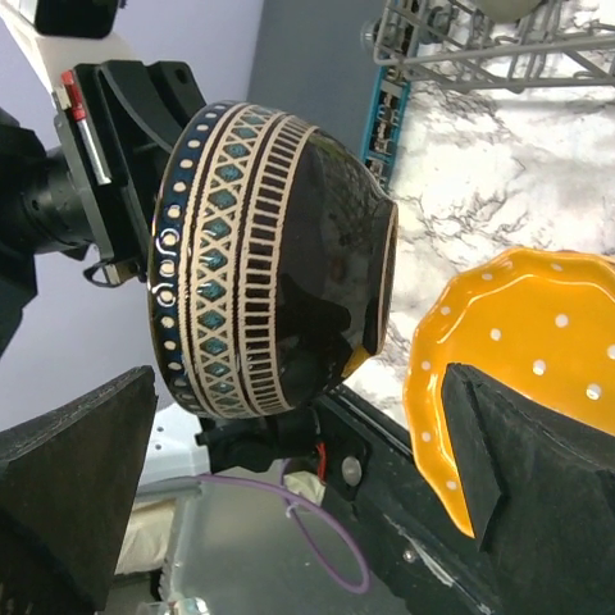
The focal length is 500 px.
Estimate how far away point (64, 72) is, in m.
0.212
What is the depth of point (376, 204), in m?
0.160
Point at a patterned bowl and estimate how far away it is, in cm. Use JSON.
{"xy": [270, 274], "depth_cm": 13.2}
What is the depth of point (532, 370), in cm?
32.4
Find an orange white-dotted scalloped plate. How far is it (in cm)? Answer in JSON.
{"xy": [552, 323], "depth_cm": 31.4}
